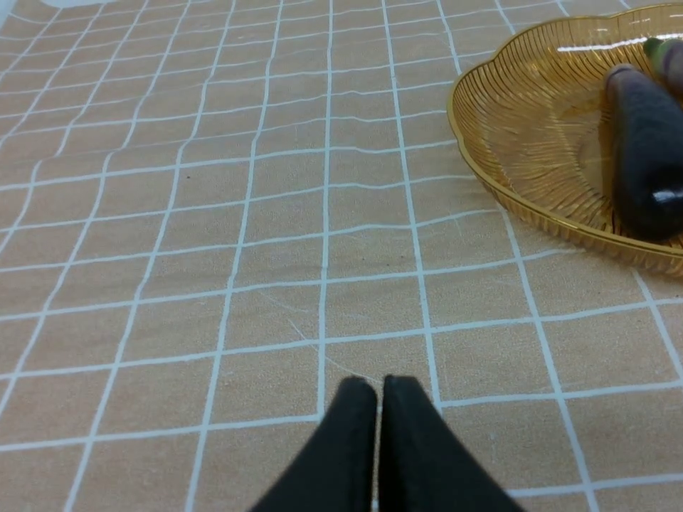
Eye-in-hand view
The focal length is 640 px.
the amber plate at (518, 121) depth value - 38.9 cm
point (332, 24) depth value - 55.6 cm
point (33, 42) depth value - 62.1 cm
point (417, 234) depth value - 33.4 cm
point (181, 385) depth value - 28.0 cm
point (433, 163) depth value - 38.0 cm
